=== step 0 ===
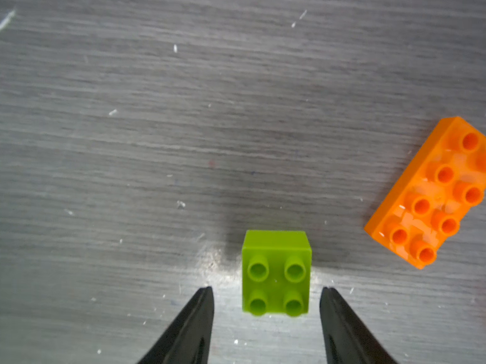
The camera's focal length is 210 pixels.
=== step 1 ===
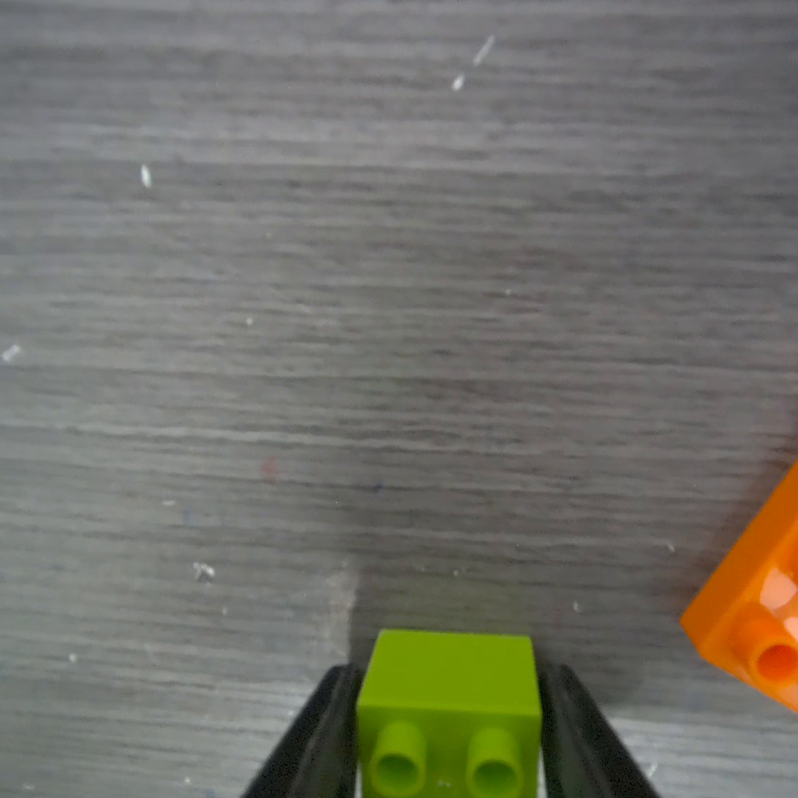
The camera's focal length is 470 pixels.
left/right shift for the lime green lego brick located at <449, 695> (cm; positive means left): +0.3
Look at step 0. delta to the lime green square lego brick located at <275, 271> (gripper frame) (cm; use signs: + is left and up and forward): +0.0, +1.2, +0.3
